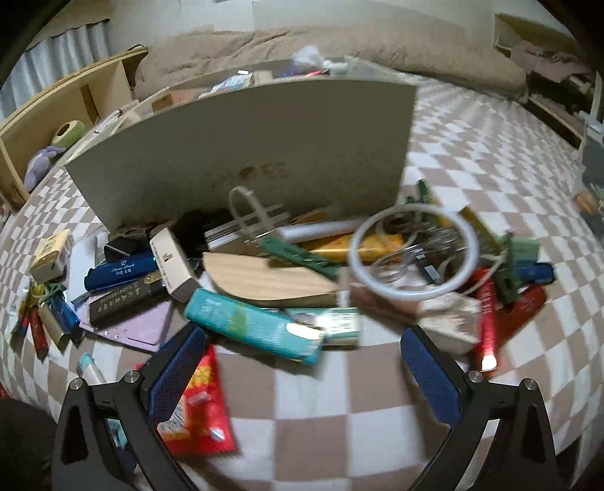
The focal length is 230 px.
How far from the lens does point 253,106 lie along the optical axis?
0.380 ft

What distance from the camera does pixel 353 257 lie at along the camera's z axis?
142 millimetres

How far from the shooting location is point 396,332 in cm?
12.5

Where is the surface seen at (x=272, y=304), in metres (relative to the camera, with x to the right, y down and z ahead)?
(-0.019, 0.026, 0.133)

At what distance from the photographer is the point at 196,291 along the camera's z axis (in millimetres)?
131

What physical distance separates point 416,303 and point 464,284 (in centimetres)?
4.8

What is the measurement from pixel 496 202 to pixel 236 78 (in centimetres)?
35.5

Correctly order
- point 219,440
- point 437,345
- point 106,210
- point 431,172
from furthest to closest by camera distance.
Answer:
point 431,172 > point 106,210 > point 437,345 > point 219,440

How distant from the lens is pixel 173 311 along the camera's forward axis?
0.464 ft

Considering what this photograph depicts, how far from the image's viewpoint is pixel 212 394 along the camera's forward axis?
103 mm

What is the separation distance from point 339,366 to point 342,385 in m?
0.011

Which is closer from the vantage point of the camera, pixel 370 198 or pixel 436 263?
pixel 436 263

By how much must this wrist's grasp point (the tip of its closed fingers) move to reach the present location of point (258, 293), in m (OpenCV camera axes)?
(-0.028, -0.017, 0.005)

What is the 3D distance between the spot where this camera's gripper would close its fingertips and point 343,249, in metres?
0.057

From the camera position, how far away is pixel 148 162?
13.7cm

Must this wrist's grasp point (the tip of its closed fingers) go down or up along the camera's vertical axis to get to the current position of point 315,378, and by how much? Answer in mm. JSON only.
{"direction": "down", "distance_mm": 27}

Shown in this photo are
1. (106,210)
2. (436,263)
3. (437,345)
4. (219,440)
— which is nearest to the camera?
(219,440)

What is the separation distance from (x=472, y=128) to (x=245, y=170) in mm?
475

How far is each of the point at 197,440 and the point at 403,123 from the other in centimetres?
22.4

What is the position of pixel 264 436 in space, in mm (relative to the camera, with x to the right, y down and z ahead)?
(-21, 91, 94)

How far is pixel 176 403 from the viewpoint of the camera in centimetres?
6.9

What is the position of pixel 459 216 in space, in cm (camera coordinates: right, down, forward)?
(12.2, -3.4, 15.1)

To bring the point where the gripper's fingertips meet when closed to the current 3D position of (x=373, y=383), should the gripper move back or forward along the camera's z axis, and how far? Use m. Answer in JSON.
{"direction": "back", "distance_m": 0.021}

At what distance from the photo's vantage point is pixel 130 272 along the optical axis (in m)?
0.145

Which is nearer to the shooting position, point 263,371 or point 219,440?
point 219,440

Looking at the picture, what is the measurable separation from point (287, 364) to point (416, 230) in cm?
12.7

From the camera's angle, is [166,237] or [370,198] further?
[370,198]
